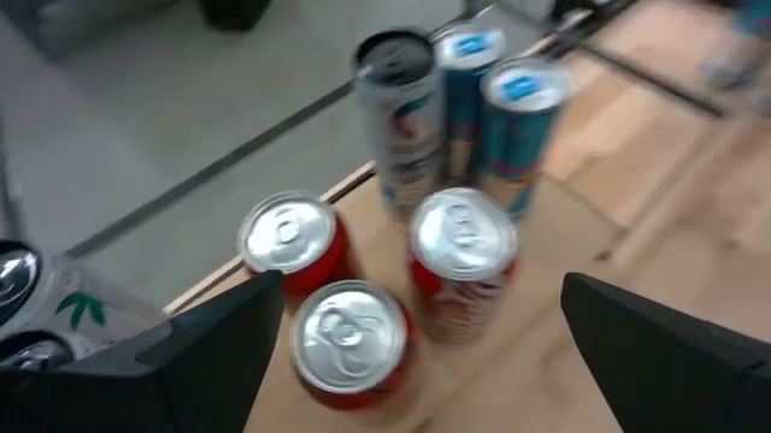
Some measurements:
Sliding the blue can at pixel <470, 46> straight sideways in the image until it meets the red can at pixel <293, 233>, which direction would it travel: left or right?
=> left
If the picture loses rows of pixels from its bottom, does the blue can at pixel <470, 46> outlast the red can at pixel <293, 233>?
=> yes
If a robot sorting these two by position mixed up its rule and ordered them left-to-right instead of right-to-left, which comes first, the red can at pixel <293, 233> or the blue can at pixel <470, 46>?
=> the red can
